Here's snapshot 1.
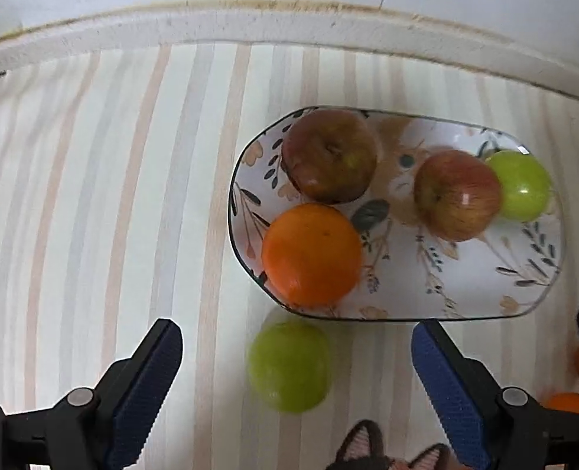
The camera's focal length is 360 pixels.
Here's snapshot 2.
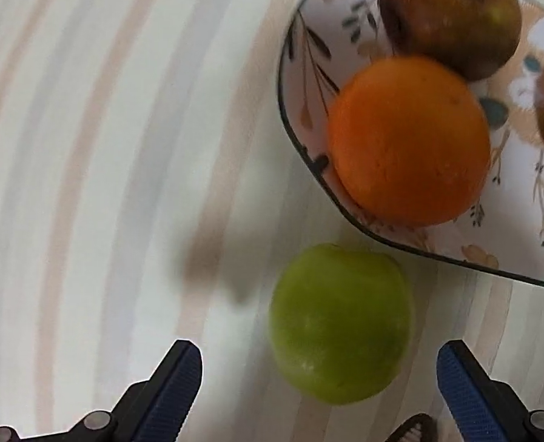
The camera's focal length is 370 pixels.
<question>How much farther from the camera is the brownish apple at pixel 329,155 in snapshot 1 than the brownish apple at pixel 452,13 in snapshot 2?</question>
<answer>107mm</answer>
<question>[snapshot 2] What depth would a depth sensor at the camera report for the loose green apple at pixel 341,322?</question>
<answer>Roughly 117mm</answer>
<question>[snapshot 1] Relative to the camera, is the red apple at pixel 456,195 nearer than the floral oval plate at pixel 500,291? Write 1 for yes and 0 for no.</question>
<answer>1</answer>
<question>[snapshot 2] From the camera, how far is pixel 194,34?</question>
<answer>Roughly 178mm</answer>
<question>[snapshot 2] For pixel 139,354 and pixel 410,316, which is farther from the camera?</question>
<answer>Pixel 139,354</answer>
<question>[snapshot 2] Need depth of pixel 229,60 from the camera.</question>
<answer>Roughly 175mm</answer>
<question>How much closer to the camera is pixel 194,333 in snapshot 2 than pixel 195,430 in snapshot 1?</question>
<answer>72mm</answer>
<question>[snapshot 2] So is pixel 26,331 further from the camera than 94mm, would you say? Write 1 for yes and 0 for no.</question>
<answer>1</answer>
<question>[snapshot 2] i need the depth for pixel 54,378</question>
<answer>Roughly 166mm</answer>
